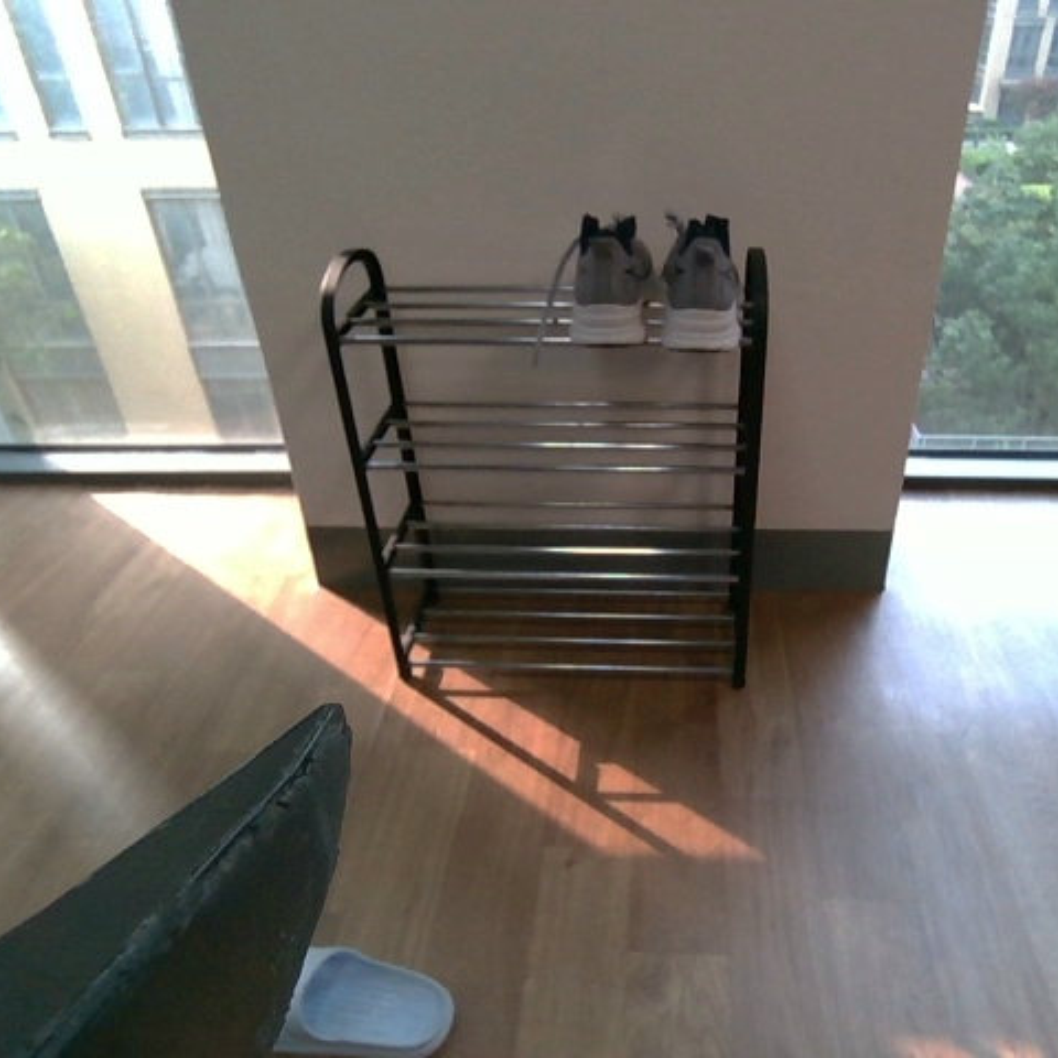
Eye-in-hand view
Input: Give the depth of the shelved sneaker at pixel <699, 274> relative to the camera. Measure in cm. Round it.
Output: ~88 centimetres
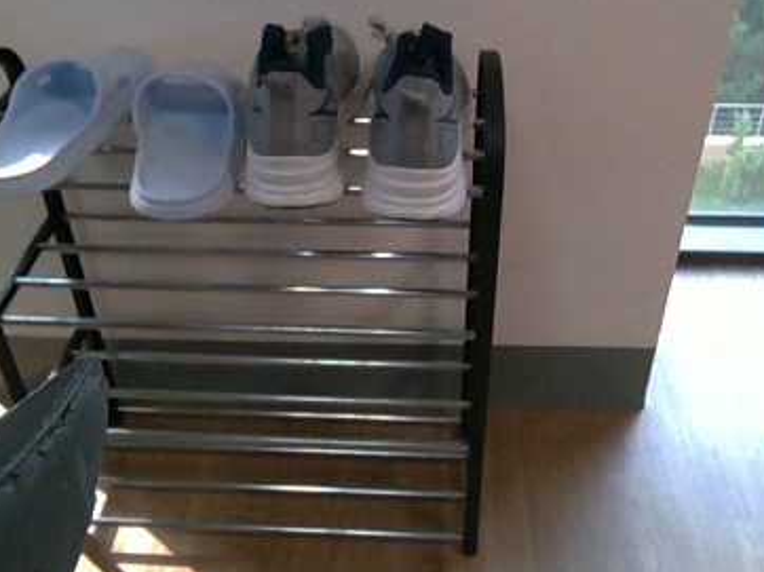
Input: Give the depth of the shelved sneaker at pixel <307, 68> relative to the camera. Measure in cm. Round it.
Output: ~67 centimetres
